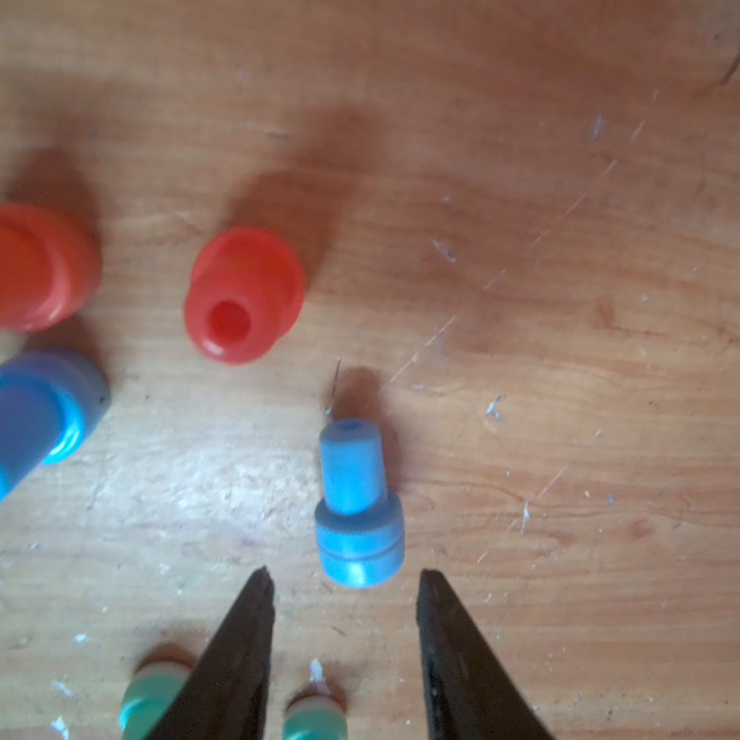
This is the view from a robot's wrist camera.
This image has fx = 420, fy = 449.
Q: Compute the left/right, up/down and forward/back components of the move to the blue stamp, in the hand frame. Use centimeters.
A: Seen from the gripper's frame, the fingertips reach the blue stamp by moving 0.1 cm to the right, 0.2 cm up and 2.5 cm forward.
